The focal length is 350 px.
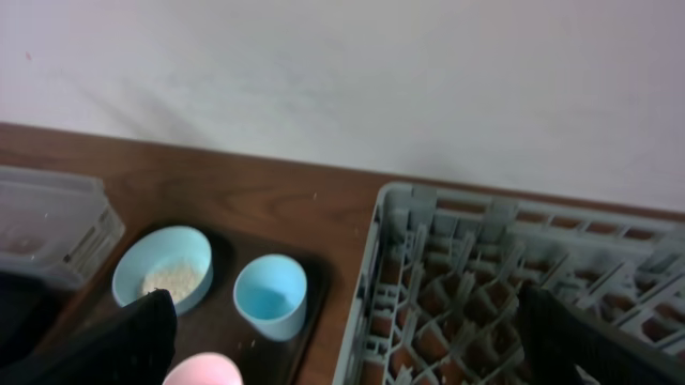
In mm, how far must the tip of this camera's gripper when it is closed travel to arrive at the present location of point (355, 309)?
251

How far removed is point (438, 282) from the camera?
426 mm

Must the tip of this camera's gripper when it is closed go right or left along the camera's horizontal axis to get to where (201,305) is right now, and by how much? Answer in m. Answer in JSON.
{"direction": "left", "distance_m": 0.177}

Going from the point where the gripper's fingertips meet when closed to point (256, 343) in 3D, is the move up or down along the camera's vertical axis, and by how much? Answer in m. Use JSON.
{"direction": "down", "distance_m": 0.147}

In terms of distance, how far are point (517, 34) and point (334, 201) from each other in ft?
1.090

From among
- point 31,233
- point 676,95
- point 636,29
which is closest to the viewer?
point 636,29

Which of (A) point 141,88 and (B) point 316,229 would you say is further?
(A) point 141,88

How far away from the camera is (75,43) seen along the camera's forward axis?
1.809 feet

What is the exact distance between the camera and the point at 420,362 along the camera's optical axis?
0.373 meters

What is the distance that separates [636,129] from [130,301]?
2.205 feet

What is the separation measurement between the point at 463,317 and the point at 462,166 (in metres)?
0.239

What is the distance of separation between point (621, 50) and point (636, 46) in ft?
0.041

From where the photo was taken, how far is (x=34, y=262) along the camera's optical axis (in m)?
0.403

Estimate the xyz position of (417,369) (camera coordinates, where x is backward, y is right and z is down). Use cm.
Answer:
(-37.5, 8.6, 19.5)

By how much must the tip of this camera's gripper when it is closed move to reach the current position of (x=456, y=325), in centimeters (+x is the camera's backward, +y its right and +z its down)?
(-31.0, 13.8, 12.3)

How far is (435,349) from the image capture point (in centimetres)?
38.9

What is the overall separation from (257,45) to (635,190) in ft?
1.910

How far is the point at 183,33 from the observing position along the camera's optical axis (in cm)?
49.0

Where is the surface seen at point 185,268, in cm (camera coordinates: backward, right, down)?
(-47.4, -21.0, 10.7)

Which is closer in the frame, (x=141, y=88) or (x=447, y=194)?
(x=447, y=194)

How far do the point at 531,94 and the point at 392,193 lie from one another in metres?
0.216

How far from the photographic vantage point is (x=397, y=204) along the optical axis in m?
0.458

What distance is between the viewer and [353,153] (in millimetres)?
581

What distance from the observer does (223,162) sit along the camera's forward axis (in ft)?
2.091

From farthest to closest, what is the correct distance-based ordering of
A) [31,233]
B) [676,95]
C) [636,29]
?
[31,233]
[676,95]
[636,29]

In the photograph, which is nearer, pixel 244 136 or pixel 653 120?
pixel 653 120

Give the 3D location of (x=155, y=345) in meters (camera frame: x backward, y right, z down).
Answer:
(-0.086, -0.046, 0.039)
